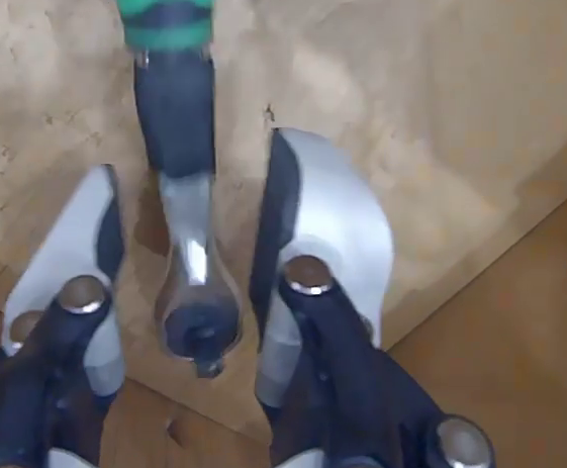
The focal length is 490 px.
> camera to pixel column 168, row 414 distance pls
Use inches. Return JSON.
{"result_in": 8.4}
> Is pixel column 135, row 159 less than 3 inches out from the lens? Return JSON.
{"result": false}
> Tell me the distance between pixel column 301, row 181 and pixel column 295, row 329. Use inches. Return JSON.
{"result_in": 1.2}
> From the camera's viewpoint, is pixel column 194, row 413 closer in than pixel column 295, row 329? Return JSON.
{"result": false}
